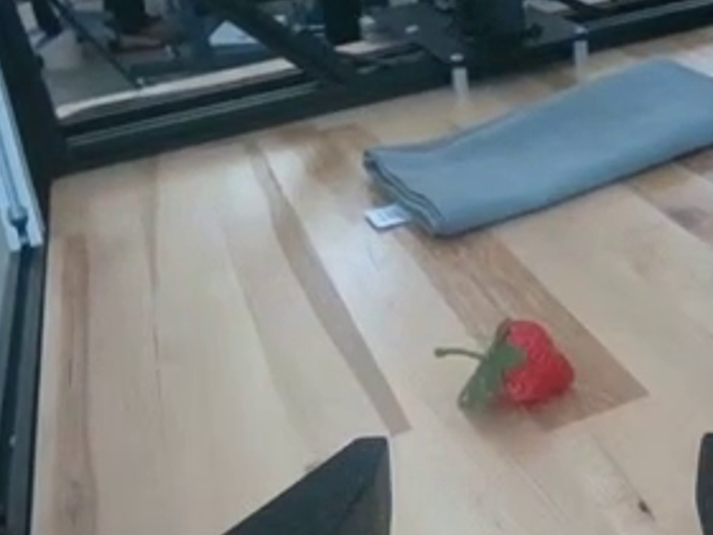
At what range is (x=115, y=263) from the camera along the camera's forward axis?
1.610ft

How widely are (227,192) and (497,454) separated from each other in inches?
12.27

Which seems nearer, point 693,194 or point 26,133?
point 693,194

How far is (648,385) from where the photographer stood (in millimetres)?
314

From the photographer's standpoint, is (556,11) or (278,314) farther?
(556,11)

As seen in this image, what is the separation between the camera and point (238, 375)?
0.372 m

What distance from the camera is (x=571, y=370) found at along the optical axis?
0.317 m

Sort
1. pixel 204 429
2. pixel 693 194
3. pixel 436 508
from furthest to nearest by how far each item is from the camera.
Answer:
pixel 693 194
pixel 204 429
pixel 436 508

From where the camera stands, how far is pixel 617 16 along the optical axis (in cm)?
71.0

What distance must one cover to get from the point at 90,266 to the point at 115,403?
144 millimetres

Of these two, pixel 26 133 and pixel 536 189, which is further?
pixel 26 133

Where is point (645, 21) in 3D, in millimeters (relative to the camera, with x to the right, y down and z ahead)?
(247, -210, 694)

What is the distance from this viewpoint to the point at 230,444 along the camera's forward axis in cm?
33.1

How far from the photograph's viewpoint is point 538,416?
1.020ft

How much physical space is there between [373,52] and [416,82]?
75mm

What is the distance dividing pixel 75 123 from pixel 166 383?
35.6 centimetres

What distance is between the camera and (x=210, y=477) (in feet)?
1.038

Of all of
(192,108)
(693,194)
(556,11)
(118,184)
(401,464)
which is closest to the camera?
(401,464)

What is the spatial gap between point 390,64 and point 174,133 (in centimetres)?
17.0

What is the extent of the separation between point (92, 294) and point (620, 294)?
10.82 inches

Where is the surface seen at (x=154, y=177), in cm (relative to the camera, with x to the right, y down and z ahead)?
(-13.6, -6.1, 59.7)

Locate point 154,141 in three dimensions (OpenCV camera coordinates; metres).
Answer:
(-0.144, -0.091, 0.635)

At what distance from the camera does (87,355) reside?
0.410 m
